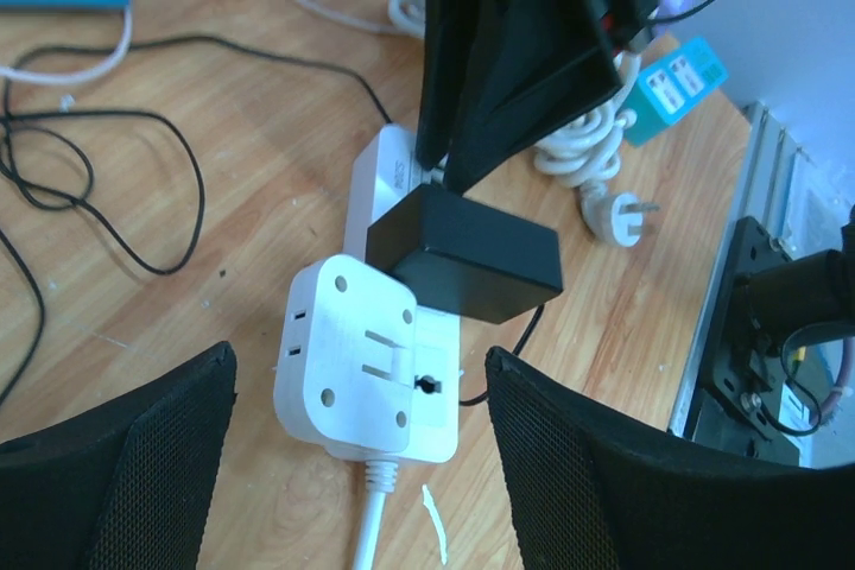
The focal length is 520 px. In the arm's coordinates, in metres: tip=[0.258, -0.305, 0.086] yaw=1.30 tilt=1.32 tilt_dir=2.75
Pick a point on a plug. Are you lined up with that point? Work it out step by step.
Plug: at (615, 213)
Where the gripper would land if it went straight down: (332, 370)
Offset right in the picture ~ 0.200 m
Offset up in the picture ~ 0.136 m
Picture right, in the arm's axes = (cos(yaw), sin(yaw)) = (cos(1.30), sin(1.30)) = (0.267, 0.964)
Picture up, in the arm's axes = (-sin(yaw), cos(yaw)) = (-0.964, 0.267)
Move = offset right * picture right + offset up * picture up = 0.200 * (0.267, 0.964) + 0.136 * (-0.964, 0.267) = (-0.078, 0.229) m
New position = tip + move = (0.258, -0.305) + (-0.078, 0.229) = (0.180, -0.076) m
Distance to move = sqrt((-0.078)**2 + 0.229**2) = 0.242 m
Lined up (within 0.02 m)? 0.242 >= 0.02, so no
